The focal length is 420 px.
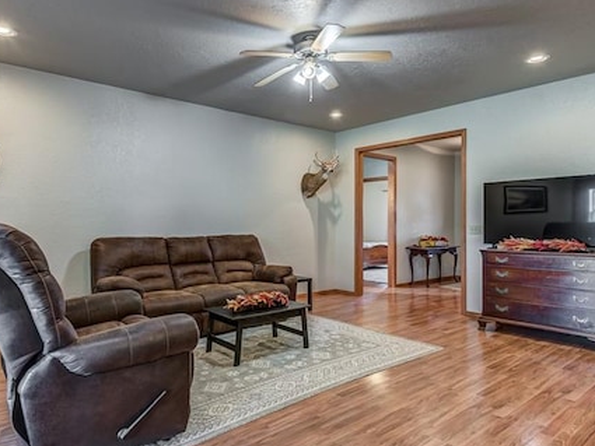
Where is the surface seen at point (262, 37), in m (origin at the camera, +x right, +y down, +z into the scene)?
(-0.30, -1.53, 3.46)

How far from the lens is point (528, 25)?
3.48m

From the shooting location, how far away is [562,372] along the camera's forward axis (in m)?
3.60

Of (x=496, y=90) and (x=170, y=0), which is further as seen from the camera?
(x=496, y=90)

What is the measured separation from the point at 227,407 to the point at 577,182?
4.07 metres

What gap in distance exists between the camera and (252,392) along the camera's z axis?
9.50ft

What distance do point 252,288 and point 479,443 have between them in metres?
2.71

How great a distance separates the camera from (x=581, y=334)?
4242 millimetres

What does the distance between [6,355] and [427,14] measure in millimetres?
3458

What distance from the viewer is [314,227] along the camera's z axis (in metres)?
6.96

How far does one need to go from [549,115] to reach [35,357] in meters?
5.38

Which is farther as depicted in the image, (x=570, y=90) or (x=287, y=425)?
(x=570, y=90)

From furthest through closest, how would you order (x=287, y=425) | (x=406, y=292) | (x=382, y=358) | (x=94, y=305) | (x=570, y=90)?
(x=406, y=292), (x=570, y=90), (x=382, y=358), (x=94, y=305), (x=287, y=425)

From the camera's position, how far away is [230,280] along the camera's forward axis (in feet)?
16.6

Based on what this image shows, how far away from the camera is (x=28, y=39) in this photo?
3323 mm

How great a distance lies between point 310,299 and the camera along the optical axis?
5.33 m

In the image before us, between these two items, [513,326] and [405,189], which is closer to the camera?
[513,326]

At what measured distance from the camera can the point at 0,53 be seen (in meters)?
3.59

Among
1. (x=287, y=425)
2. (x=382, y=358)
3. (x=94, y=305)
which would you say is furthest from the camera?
(x=382, y=358)

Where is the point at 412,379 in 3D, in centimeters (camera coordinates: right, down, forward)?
(85, 119, 329)

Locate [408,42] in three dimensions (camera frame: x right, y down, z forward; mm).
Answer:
(916, -1534, 3720)

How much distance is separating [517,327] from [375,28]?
11.7 feet

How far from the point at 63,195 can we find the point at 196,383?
8.55 feet
